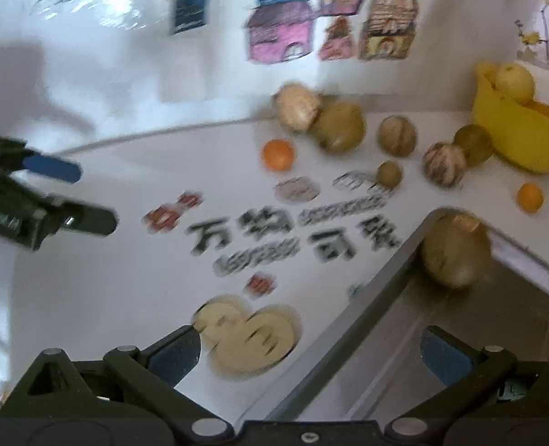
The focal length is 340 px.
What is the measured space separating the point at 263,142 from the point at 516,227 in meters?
0.300

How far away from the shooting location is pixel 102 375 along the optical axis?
2.85 inches

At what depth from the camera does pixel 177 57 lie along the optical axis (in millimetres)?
316

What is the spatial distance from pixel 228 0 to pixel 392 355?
0.349m

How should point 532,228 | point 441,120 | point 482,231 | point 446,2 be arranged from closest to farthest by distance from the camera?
point 482,231, point 532,228, point 446,2, point 441,120

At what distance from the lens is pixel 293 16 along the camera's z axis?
1.050 feet

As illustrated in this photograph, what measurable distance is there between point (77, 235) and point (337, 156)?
0.275m

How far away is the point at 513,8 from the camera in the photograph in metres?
0.363

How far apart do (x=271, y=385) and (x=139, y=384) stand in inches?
5.20

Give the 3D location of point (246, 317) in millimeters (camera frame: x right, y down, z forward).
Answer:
(-20, 64, 226)

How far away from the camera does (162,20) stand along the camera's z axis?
0.285 metres

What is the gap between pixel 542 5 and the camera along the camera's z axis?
1.119 ft

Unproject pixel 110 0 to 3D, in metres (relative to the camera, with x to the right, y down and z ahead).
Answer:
(-0.164, -0.216, 0.249)

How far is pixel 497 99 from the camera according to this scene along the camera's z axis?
351mm

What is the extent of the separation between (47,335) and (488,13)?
0.649m

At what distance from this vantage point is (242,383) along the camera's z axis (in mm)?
192

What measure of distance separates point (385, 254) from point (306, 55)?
24.3 cm

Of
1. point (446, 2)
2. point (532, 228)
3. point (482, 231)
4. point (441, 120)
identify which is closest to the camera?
point (482, 231)

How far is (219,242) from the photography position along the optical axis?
271 mm

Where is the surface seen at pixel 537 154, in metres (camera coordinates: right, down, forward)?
(0.349, -0.100, 0.352)

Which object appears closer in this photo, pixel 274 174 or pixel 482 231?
pixel 482 231

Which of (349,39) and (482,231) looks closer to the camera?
(482,231)

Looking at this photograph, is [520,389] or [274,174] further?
[274,174]
